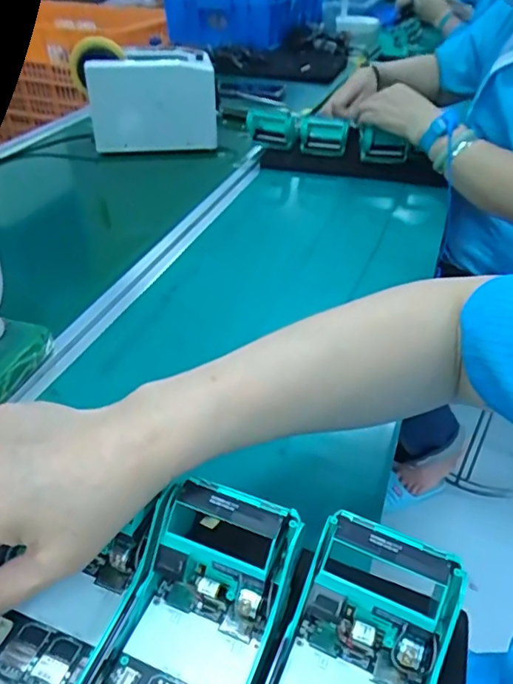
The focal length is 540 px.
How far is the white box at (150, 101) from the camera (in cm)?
97.4
